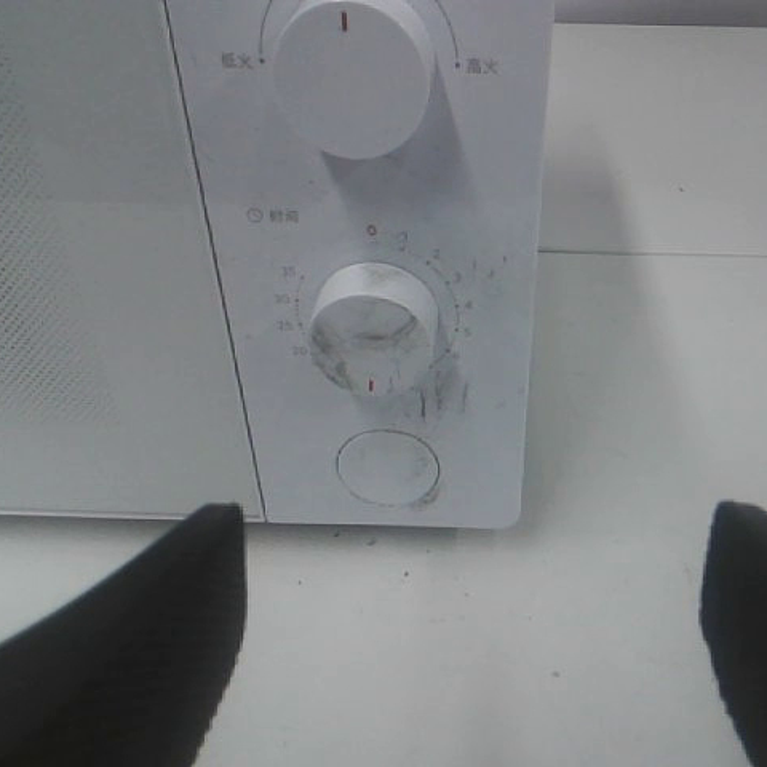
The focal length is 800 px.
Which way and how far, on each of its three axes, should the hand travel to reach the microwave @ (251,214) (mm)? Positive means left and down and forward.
61, -28, 124
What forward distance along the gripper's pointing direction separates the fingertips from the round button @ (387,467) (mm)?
144
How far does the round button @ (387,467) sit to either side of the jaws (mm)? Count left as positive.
29
